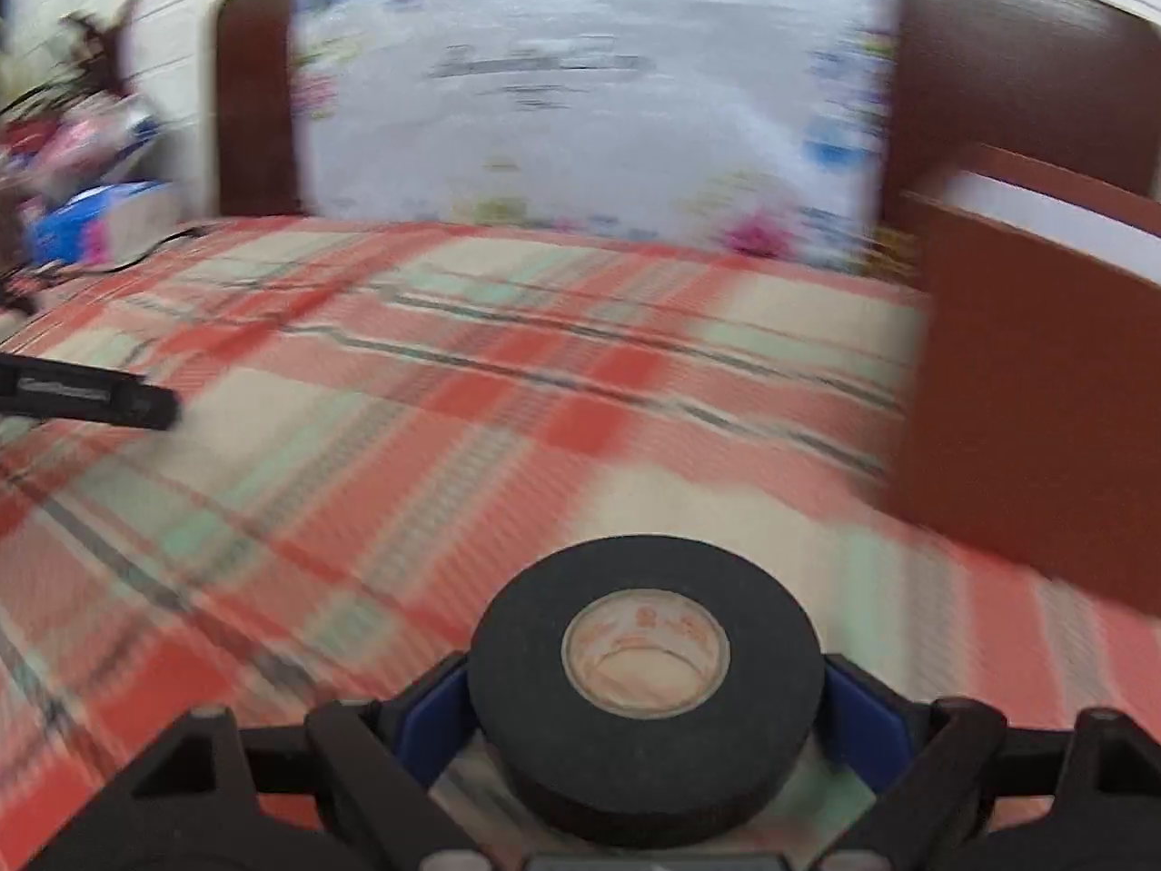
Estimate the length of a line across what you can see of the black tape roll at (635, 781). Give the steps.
Physical span ~ 6.2 cm
Edge pixels: (471, 691), (821, 691)
Span in pixels = 821 - 471 = 350 px
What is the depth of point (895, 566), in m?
0.191
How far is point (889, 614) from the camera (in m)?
0.175
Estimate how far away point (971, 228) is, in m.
0.144
